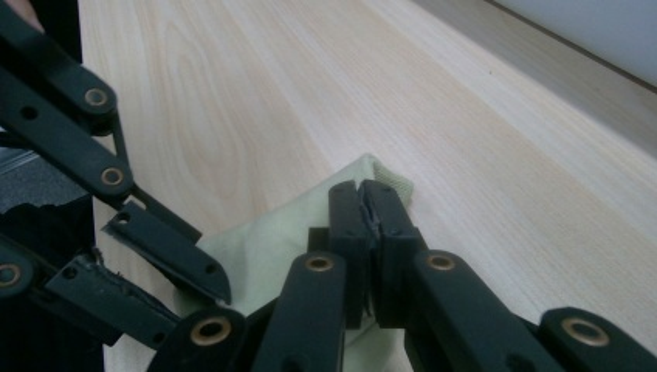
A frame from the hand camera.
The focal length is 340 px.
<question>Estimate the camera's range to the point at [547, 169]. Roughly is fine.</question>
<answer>Somewhere near 14 cm.</answer>
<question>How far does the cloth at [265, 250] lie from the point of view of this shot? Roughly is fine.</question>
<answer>Depth: 11 cm.</answer>
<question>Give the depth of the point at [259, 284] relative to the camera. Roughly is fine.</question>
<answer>The point at [259, 284] sits about 10 cm away.</answer>
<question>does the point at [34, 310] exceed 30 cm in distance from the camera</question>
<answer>no</answer>
